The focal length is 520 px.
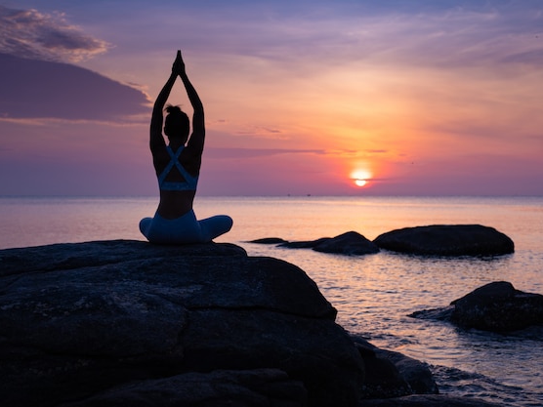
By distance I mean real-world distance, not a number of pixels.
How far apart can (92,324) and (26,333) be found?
2.15 feet

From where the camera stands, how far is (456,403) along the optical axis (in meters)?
7.03

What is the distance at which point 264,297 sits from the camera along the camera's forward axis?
22.6 ft

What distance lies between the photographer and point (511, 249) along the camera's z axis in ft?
126

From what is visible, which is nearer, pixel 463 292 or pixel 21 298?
pixel 21 298

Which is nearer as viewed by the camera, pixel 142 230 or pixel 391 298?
pixel 142 230

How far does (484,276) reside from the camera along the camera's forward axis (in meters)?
26.7

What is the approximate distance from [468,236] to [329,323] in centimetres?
3284

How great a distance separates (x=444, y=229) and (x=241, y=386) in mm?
35536

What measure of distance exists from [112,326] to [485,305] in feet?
43.5

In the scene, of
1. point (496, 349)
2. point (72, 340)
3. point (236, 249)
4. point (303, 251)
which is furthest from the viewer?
point (303, 251)

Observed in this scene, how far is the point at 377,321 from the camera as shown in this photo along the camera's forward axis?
661 inches

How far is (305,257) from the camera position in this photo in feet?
113

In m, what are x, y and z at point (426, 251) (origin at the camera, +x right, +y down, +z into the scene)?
(10.82, 3.35, 36.46)

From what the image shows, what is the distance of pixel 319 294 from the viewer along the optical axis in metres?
7.36

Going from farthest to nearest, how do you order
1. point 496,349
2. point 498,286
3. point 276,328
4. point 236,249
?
point 498,286 → point 496,349 → point 236,249 → point 276,328

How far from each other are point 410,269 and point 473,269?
140 inches

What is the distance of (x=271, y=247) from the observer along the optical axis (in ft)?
137

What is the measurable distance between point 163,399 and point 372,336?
11.1 m

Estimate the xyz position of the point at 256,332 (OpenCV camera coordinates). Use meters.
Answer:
(-0.19, 1.59, 6.40)

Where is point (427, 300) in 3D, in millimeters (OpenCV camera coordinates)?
(6171, 3833, 20662)

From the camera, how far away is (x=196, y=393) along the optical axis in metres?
5.02
